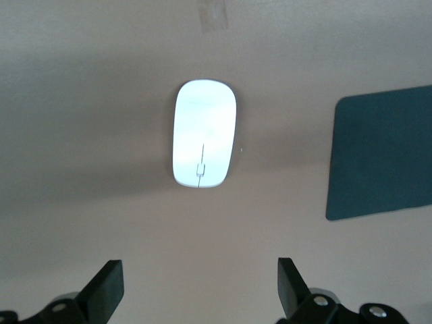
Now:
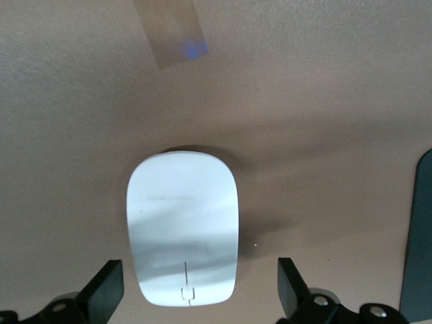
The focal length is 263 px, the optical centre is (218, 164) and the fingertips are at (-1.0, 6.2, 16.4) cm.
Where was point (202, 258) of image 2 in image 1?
[213, 141]
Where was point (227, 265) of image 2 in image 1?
[226, 152]
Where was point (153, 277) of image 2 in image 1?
[184, 153]
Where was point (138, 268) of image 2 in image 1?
[176, 145]
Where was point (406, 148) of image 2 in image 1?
[330, 95]
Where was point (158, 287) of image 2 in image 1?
[183, 163]
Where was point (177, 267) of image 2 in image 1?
[198, 148]
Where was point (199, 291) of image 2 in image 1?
[207, 170]
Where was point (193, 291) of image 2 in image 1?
[204, 168]
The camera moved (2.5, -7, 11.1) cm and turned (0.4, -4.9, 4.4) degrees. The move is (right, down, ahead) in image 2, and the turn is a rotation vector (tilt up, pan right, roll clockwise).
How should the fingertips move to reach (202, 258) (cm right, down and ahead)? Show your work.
Same point in image 1: (213, 141)
Lens distortion: small
With the camera's turn undone = (213, 141) rotated by (-0.4, 4.9, -4.4) degrees = (234, 142)
Disparity in y = 142 − 258 = -116 px
Pixels from centre = 142 − 164 = -22 px
Depth = (focal length × move down − pixels from centre × move ahead) / disparity = (263 × (-7) − (-22) × 11.1) / (-116) = (-1841 − (-244.2)) / (-116) = -1596.8 / (-116) = 13.8 cm
Right of the camera = (x − centre x) × depth / focal length = (202 − 218) × 13.8 / 263 = -0.8 cm
Down from the camera = (y − centre y) × depth / focal length = (258 − 164) × 13.8 / 263 = 4.9 cm
Offset = (right, down, depth) − fingertips = (-0.8, 4.9, 13.8) − (-1.0, 6.2, 16.4) = (0.2, -1.3, -2.6) cm
Would closing now pinch that exact spot? maybe
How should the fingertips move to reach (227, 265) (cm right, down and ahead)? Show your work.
Same point in image 1: (226, 152)
Lens distortion: small
With the camera's turn undone = (226, 152) rotated by (-0.4, 4.9, -4.4) degrees = (248, 152)
Disparity in y = 152 − 265 = -113 px
Pixels from centre = 152 − 164 = -12 px
Depth = (focal length × move down − pixels from centre × move ahead) / disparity = (263 × (-7) − (-12) × 11.1) / (-113) = (-1841 − (-133.2)) / (-113) = -1707.8 / (-113) = 15.1 cm
Right of the camera = (x − centre x) × depth / focal length = (227 − 218) × 15.1 / 263 = 0.5 cm
Down from the camera = (y − centre y) × depth / focal length = (265 − 164) × 15.1 / 263 = 5.8 cm
Offset = (right, down, depth) − fingertips = (0.5, 5.8, 15.1) − (-1.0, 6.2, 16.4) = (1.5, -0.4, -1.3) cm
Would closing now pinch that exact spot? yes
